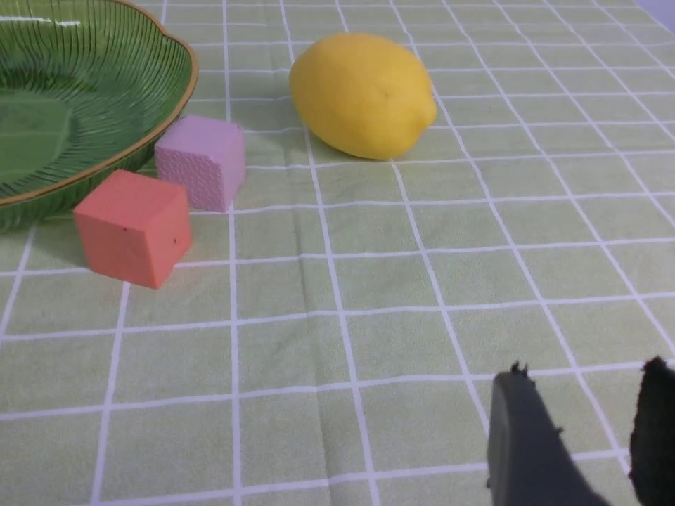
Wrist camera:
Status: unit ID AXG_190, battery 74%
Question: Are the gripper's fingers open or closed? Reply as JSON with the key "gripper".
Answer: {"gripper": "open"}

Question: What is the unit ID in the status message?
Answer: The unit ID is AXG_190.

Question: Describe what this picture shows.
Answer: A yellow lemon, a coral-red cube, a light purple cube and part of a green dish sit on a green checked tablecloth, with dark gripper fingers at the lower right.

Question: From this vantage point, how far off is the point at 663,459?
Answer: 111 millimeters

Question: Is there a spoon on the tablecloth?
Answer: No, there is no spoon in view.

